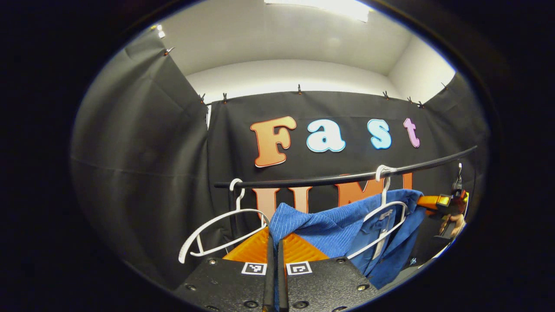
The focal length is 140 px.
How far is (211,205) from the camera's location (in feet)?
2.147

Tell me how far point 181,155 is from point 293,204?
0.635 m

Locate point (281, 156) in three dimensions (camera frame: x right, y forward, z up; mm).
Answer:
(19, 728, 8)

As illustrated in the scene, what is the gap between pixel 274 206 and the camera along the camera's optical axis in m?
0.684

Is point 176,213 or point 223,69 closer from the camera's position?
point 176,213

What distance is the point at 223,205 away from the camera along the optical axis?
696mm

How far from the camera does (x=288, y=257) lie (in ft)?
0.248

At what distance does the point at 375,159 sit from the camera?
0.647 meters

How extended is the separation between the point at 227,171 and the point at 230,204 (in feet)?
1.558

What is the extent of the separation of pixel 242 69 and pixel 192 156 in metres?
1.441

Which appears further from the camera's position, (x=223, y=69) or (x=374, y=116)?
(x=223, y=69)

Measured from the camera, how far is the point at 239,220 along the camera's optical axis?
0.705 meters

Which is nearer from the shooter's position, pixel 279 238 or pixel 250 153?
pixel 279 238

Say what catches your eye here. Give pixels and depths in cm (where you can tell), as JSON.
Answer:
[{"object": "empty hanger", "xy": [216, 234]}, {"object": "blue garment", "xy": [329, 227]}, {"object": "black rail", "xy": [329, 178], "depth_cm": 24.3}]

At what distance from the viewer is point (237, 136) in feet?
2.570

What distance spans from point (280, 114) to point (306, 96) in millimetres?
228

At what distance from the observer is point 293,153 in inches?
28.42

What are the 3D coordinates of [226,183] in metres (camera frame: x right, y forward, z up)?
(-0.125, 0.322, -0.073)
